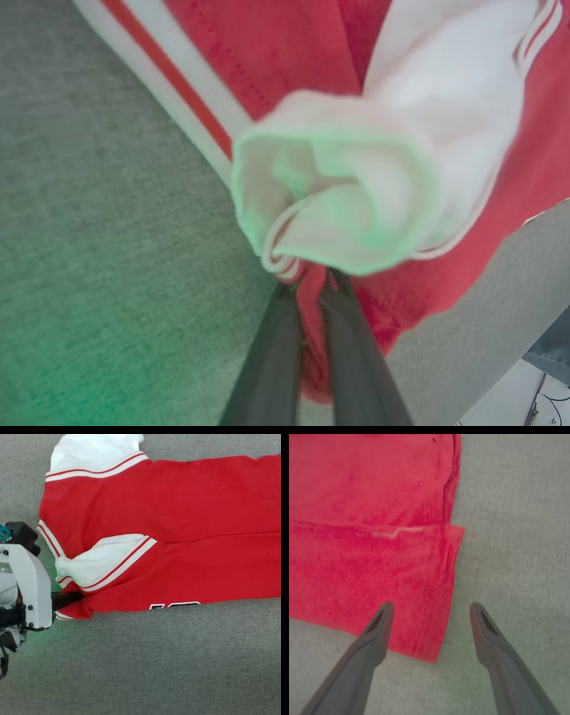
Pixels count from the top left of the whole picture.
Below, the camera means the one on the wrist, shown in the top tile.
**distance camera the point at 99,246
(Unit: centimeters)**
The depth is 8.0 centimeters.

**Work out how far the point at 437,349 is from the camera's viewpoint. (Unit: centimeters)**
Close to 14.5 centimeters.

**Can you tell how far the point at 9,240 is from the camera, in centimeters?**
The depth is 7.3 centimeters.

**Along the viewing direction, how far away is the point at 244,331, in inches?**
Roughly 3.9 inches from the viewpoint.

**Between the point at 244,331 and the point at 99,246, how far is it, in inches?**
It's about 1.9 inches.

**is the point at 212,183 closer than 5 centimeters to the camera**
no

